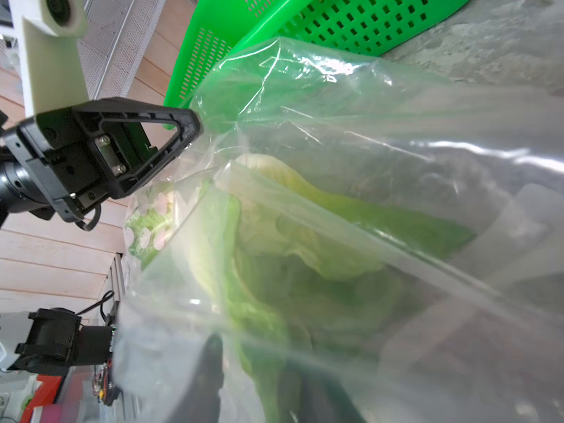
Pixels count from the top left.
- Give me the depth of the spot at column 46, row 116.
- 13.2 cm
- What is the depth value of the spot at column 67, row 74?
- 15.3 cm
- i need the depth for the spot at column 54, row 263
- 59.3 cm
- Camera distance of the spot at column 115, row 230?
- 65.7 cm
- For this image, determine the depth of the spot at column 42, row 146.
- 13.2 cm
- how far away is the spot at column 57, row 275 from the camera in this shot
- 60.4 cm
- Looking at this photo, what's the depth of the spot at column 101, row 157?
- 15.8 cm
